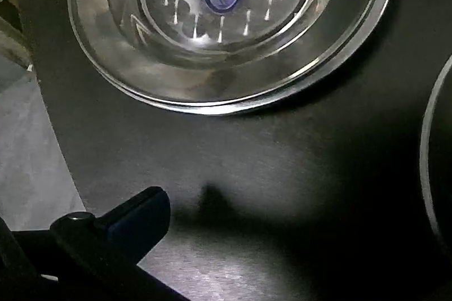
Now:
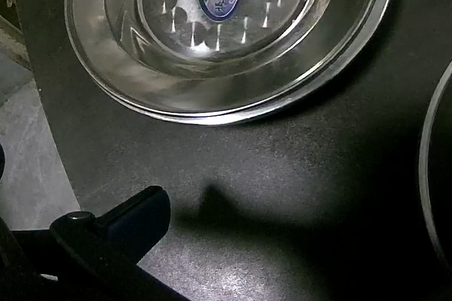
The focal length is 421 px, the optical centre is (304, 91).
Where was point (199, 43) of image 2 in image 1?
[202, 34]
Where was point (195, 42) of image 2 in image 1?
[197, 34]
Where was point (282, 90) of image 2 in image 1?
[285, 81]
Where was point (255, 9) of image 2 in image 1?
[257, 2]
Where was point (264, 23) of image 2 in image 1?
[266, 16]
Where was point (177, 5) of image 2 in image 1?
out of view
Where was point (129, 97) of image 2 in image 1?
[133, 86]
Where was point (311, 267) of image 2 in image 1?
[313, 257]
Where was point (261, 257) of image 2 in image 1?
[263, 248]
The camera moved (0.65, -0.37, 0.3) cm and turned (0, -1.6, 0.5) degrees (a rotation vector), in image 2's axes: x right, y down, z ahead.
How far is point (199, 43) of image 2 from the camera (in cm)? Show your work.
In image 1: (202, 34)
Lens distortion: small
Corrected for the turn = (202, 34) rotated by (0, 1.6, -0.5) degrees = (214, 35)
Disparity in x = 214 - 199 = 15 px
Pixels from centre = 214 - 304 = -90 px
Depth = (focal length * move right - pixels from centre * move ahead) / disparity = (421 * 0.65 - (-90) * 0.3) / 15 = (273.65 - (-27)) / 15 = 300.65 / 15 = 20.0 cm
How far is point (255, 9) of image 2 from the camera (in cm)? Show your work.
In image 1: (257, 2)
Lens distortion: small
Corrected for the turn = (257, 2) rotated by (0, 1.6, -0.5) degrees = (268, 3)
Disparity in x = 268 - 255 = 13 px
Pixels from centre = 268 - 304 = -36 px
Depth = (focal length * move right - pixels from centre * move ahead) / disparity = (421 * 0.65 - (-36) * 0.3) / 13 = (273.65 - (-10.8)) / 13 = 284.45 / 13 = 21.9 cm
